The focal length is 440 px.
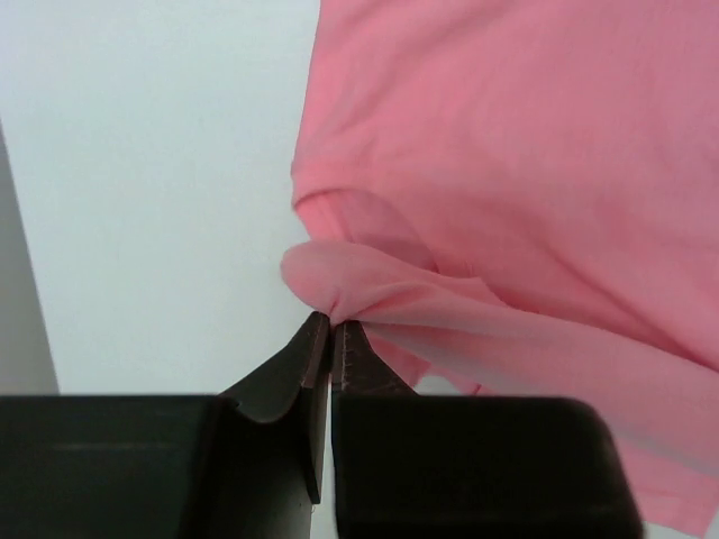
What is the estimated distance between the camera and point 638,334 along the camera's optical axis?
0.731ft

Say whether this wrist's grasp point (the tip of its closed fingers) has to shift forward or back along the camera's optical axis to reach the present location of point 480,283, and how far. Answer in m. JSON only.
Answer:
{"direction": "forward", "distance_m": 0.090}

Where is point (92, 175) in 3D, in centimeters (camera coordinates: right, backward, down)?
(-18.7, -31.7, -7.1)

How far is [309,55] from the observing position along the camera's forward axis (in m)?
0.24

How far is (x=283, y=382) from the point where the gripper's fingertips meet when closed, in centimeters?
6.3

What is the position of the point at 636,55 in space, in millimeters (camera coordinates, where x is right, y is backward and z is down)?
(125, -191, -95)

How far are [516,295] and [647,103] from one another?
0.349ft

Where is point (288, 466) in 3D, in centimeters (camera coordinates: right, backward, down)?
(-0.9, -6.4, 2.8)

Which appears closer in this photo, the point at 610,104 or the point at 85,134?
the point at 610,104

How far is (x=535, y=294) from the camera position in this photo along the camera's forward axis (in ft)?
0.77

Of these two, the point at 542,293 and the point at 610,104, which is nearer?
the point at 610,104

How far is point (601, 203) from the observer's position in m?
0.21

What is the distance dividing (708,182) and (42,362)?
521 millimetres

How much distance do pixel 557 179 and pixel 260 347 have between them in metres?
0.22

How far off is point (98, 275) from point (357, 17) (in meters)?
0.27

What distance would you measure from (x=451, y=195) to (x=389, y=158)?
0.04 metres

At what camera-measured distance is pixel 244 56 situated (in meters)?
0.25

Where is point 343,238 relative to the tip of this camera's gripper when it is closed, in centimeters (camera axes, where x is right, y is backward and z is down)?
(0.1, -10.9, -3.7)

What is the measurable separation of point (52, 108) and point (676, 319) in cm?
40.8

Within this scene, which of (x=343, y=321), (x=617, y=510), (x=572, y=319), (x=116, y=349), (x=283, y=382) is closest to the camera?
(x=617, y=510)

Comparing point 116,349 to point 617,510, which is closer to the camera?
point 617,510

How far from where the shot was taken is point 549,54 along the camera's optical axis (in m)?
0.20

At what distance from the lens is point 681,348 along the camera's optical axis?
0.716ft

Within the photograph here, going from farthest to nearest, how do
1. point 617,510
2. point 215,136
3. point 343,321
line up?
point 215,136
point 343,321
point 617,510

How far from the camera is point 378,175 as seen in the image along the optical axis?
0.787 ft

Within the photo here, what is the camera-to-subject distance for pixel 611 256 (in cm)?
21.6

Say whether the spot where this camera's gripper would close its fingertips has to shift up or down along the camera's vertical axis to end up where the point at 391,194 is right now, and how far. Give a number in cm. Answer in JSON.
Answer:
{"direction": "up", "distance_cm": 6.0}
